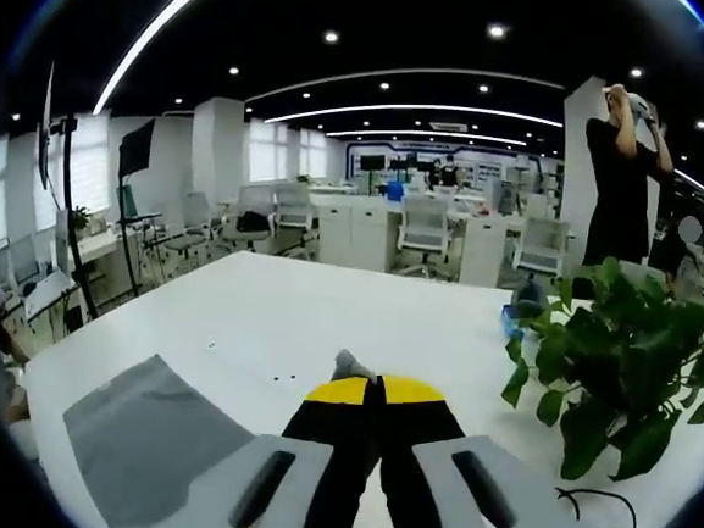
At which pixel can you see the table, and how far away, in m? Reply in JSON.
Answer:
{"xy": [330, 317], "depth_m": 0.681}

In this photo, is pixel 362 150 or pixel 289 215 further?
pixel 362 150

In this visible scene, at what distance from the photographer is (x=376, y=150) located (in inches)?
201.69

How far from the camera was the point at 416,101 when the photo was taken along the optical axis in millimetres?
4208

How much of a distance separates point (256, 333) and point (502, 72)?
4192mm

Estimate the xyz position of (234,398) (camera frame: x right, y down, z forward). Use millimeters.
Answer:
(-221, 249, 398)

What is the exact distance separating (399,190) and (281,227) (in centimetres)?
156.1

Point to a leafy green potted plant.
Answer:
(610, 378)

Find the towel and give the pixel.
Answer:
(153,444)

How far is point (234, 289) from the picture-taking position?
823 millimetres

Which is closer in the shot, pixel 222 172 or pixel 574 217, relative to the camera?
pixel 574 217

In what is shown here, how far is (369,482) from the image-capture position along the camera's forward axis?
0.260 metres

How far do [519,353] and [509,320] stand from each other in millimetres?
226

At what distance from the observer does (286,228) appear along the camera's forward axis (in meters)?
3.012

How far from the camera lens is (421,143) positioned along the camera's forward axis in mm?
4858

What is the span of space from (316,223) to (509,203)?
240.0 centimetres

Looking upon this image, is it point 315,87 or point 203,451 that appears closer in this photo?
point 203,451

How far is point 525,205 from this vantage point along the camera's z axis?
260.7cm

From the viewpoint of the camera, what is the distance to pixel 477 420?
34.5 cm

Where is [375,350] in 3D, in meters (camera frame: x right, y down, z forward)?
(0.050, 0.194, 0.552)
